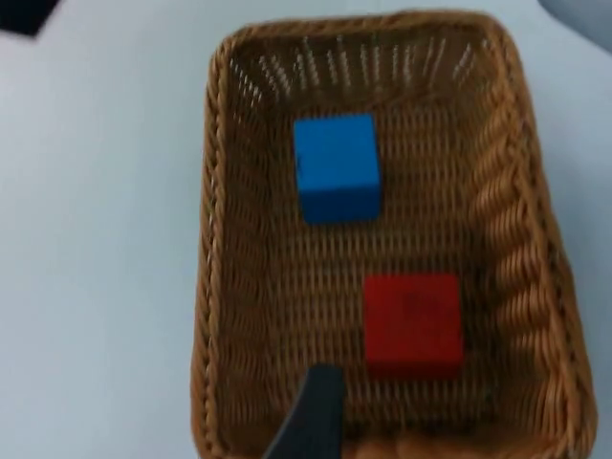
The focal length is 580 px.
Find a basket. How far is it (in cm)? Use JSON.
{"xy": [438, 78], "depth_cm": 40.5}
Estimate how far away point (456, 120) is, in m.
0.41
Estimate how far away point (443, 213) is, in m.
0.38
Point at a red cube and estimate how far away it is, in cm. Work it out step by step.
Location: (411, 311)
Edge pixels: (413, 274), (413, 378)
Size in the image = 378 - 274 = 104 px
Real size ~ 5.9 cm
Distance = focal length * real size / size in the image = 580 * 5.9 / 104 = 32.9 cm
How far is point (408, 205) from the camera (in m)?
0.39
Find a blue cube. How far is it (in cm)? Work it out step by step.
Location: (337, 158)
Edge pixels: (333, 117), (341, 222)
Size in the image = sqrt((341 - 333)**2 + (222 - 117)**2) = 105 px
Real size ~ 6.7 cm
Distance = focal length * real size / size in the image = 580 * 6.7 / 105 = 37.0 cm
